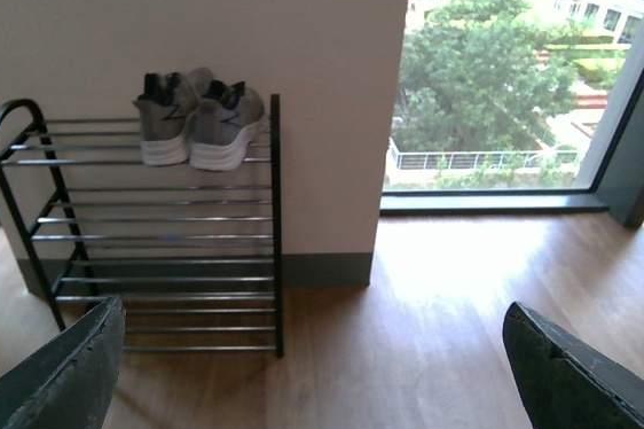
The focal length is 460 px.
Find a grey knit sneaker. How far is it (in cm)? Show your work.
Pixel: (166, 104)
Edge pixels: (149, 164), (178, 74)
Size in pixels = √((178 − 149)² + (164 − 74)²) = 95 px
Actual size ≈ 15.6 cm
Distance = focal length × actual size ÷ size in pixels = 460 × 15.6 ÷ 95 = 75.5 cm
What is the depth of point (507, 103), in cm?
129.1
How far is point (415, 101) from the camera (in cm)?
127.9
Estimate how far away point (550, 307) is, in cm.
111.5
